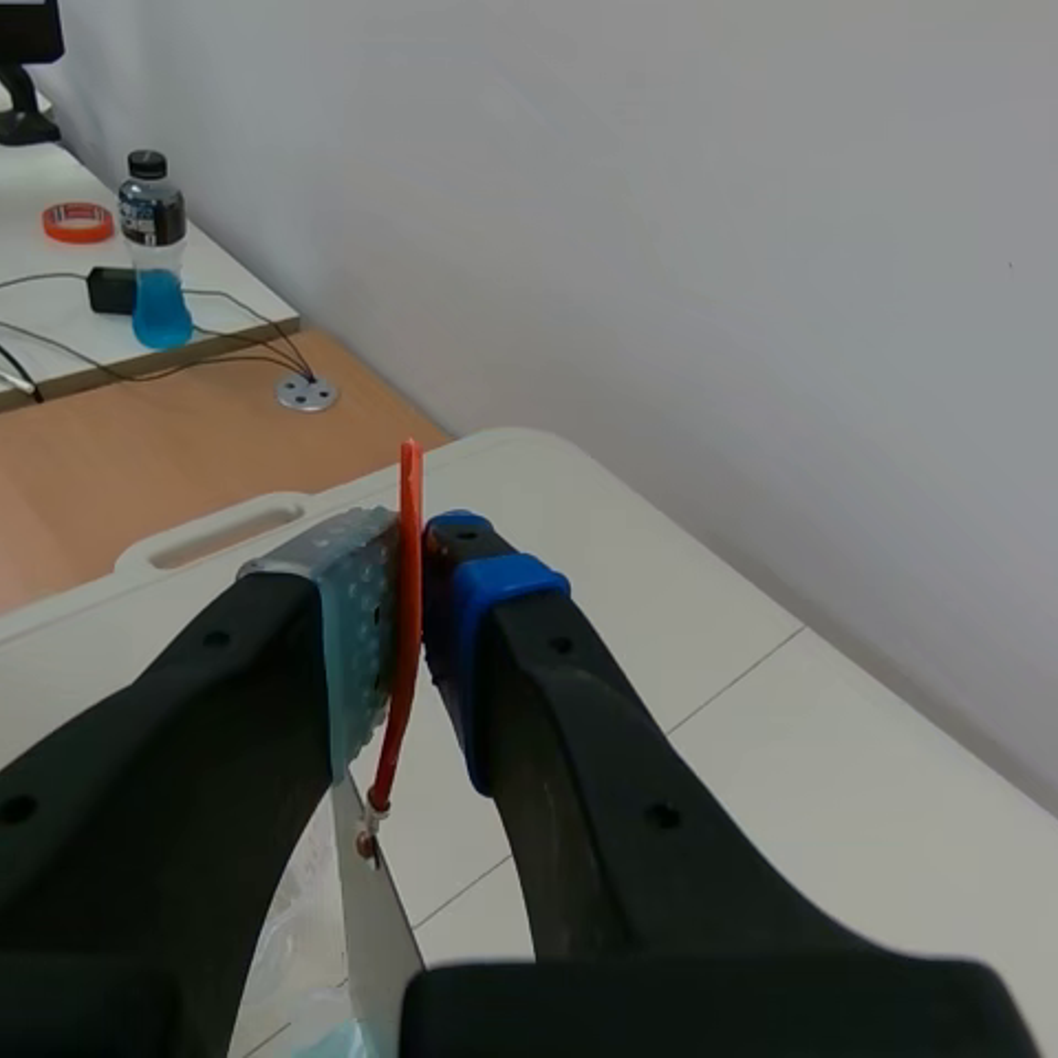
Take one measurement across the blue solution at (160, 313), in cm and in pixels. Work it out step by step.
True size: about 9.1 cm
Opposite edges: (152, 269), (167, 347)
Size in the image = sqrt((167 - 152)^2 + (347 - 269)^2) = 79 px
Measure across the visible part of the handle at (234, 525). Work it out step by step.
True size: about 12.8 cm
Opposite edges: (118, 570), (307, 498)
Size in the image = sqrt((307 - 118)^2 + (570 - 498)^2) = 202 px
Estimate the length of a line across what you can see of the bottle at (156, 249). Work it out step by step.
True size: about 22.3 cm
Opposite edges: (144, 150), (169, 347)
Size in the image = sqrt((169 - 144)^2 + (347 - 150)^2) = 199 px
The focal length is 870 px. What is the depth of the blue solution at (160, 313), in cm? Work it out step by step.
Depth = focal length * true size / size in the image = 870 * 9.1 / 79 = 100.2 cm
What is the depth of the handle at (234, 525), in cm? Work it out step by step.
Depth = focal length * true size / size in the image = 870 * 12.8 / 202 = 55.1 cm
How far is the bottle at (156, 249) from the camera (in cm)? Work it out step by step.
Depth = focal length * true size / size in the image = 870 * 22.3 / 199 = 97.5 cm
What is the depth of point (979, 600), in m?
0.619
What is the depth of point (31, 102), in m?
1.383
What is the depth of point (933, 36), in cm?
50.9
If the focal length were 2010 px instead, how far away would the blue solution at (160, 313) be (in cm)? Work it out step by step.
Depth = focal length * true size / size in the image = 2010 * 9.1 / 79 = 231.5 cm
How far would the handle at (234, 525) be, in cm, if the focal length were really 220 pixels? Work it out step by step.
Depth = focal length * true size / size in the image = 220 * 12.8 / 202 = 13.9 cm
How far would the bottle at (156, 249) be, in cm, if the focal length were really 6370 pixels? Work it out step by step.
Depth = focal length * true size / size in the image = 6370 * 22.3 / 199 = 713.8 cm
